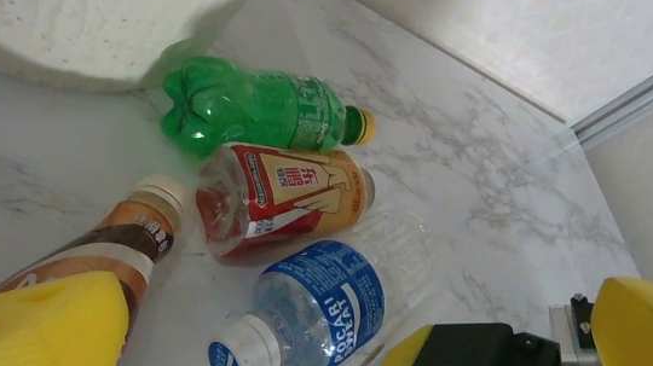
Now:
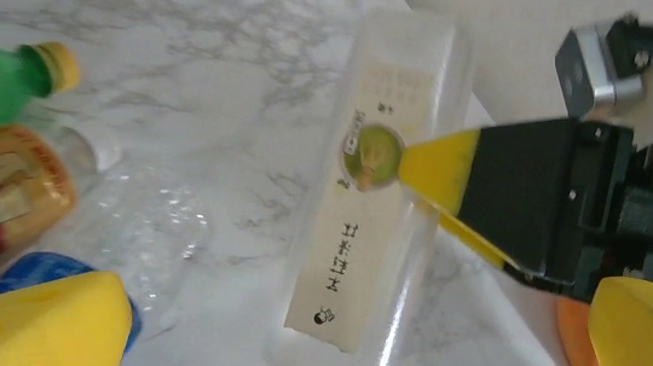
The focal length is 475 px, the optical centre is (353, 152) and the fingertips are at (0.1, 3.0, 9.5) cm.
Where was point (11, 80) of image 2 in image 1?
[342, 125]
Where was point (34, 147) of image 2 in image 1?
[354, 172]
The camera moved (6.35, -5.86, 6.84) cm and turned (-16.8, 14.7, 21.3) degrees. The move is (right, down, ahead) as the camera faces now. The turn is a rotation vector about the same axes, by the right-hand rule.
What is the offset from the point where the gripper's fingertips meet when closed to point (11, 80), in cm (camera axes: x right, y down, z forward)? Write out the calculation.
In image 1: (342, 125)
Lens distortion: small
Without the rotation = (342, 125) rotated by (16.8, -14.7, -21.3) degrees = (176, 8)
Parallax in x = 176 - 11 = 165 px
Pixels from centre = 176 - 353 = -177 px
Depth = (focal length * move right - pixels from centre * move ahead) / parallax = (475 * 6.35 - (-177) * 6.84) / 165 = (3016.25 - (-1210.68)) / 165 = 4226.93 / 165 = 25.6 cm
Right of the camera: about -18.7 cm
Down from the camera: about -4.0 cm
From the fingertips = (right, down, depth) - fingertips = (-18.7, -4.0, 25.6) - (0.1, 3.0, 9.5) = (-18.8, -7.0, 16.1) cm
Between the fingers? no
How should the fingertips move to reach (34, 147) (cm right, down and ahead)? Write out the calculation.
In image 1: (354, 172)
Lens distortion: small
Without the rotation = (354, 172) rotated by (16.8, -14.7, -21.3) degrees = (210, 53)
Parallax in x = 210 - 34 = 176 px
Pixels from centre = 210 - 353 = -143 px
Depth = (focal length * move right - pixels from centre * move ahead) / parallax = (475 * 6.35 - (-143) * 6.84) / 176 = (3016.25 - (-978.12)) / 176 = 3994.37 / 176 = 22.7 cm
Right of the camera: about -15.5 cm
Down from the camera: about -0.2 cm
From the fingertips = (right, down, depth) - fingertips = (-15.5, -0.2, 22.7) - (0.1, 3.0, 9.5) = (-15.6, -3.2, 13.2) cm
Between the fingers? no
